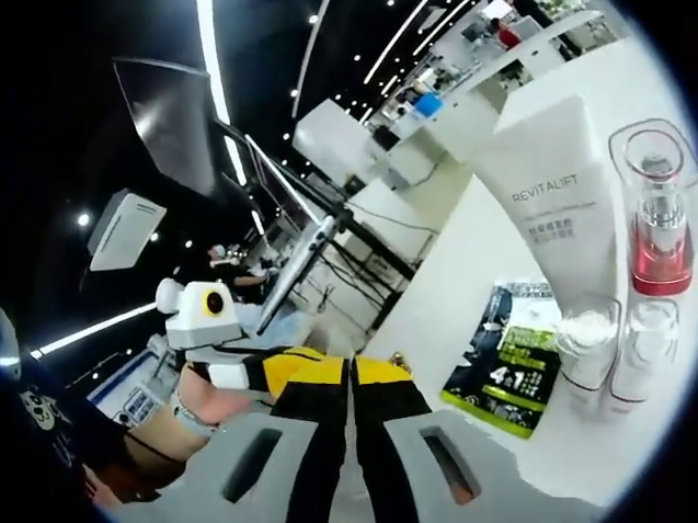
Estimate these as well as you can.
**Which is farther away in this picture, the point at (378, 106) or the point at (422, 205)?**
The point at (378, 106).

**Along the optical axis, what's the offset from the point at (343, 400) to the point at (419, 106)? I need it in m. Round it.**
2.3 meters.

**what's the gap in depth from the point at (492, 357) to the point at (158, 207)
I need it in m. Round it.**
1.8 meters.

**If you stretched a string from the point at (492, 357) straight to the point at (419, 106), how long would it be? I need it in m. Round it.**
3.1 meters.

**Next, the distance between the point at (376, 394) and the point at (378, 106). I need it in m. Round it.**
5.4 meters.

